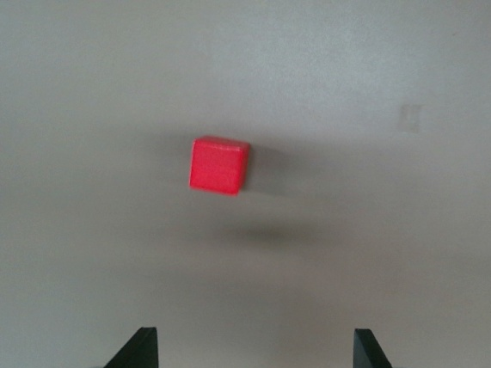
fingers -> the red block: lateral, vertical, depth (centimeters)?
4.7 cm to the left / 9.1 cm up / 17.4 cm forward
